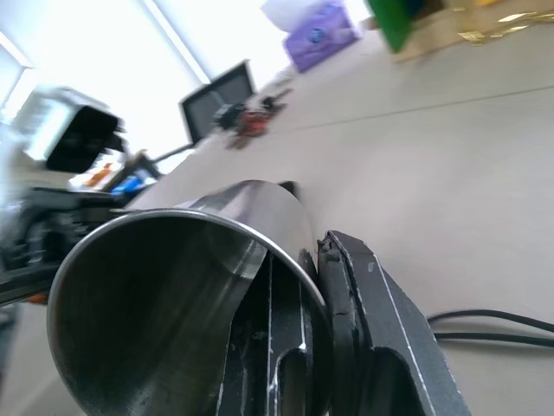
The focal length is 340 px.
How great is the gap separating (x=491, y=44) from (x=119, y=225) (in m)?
0.328

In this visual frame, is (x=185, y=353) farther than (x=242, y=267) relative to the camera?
No

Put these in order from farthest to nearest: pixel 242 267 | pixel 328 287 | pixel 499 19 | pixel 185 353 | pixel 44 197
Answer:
pixel 499 19, pixel 44 197, pixel 242 267, pixel 185 353, pixel 328 287

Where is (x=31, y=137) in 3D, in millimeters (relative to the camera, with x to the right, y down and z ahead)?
(-120, -36, 169)

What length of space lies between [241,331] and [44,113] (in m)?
0.166

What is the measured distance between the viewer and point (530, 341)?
0.365ft

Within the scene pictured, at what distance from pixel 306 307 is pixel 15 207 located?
20.2cm

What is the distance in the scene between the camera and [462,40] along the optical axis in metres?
0.306

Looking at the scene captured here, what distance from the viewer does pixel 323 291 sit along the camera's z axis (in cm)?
6.8

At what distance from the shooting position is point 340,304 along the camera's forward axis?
6.4cm

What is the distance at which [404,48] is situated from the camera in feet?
1.130

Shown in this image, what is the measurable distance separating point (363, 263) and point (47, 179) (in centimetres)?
18.7

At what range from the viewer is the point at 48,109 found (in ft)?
0.550

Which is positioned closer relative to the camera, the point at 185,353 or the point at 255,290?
the point at 255,290

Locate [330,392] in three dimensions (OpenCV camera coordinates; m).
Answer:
(0.010, 0.033, 0.062)

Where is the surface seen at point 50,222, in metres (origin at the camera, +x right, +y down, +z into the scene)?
(-0.126, 0.007, 0.193)

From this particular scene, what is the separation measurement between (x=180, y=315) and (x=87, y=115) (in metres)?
0.122

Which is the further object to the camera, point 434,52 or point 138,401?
point 434,52

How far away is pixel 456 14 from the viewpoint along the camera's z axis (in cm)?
29.3

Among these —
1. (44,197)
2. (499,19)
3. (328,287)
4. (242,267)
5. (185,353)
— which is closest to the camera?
(328,287)

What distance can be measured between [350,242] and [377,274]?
0.014 metres

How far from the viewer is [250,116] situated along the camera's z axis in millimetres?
527

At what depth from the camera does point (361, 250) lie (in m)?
0.080
